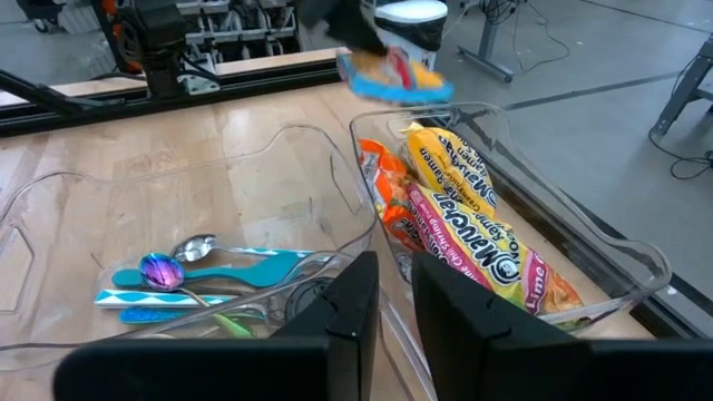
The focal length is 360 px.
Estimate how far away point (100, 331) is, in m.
0.30
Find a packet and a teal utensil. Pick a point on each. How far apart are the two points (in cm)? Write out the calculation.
Packet: pixel (447, 163), depth ≈ 31.9 cm
Teal utensil: pixel (269, 272), depth ≈ 33.6 cm
Difference across the image ≈ 19.0 cm
Depth difference = 33.6 - 31.9 = 1.7 cm
Total distance = sqrt(difference across the image^2 + depth difference^2) = sqrt(19.0^2 + 1.7^2) = 19.1 cm
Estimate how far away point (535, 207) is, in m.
0.41
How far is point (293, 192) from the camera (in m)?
0.44
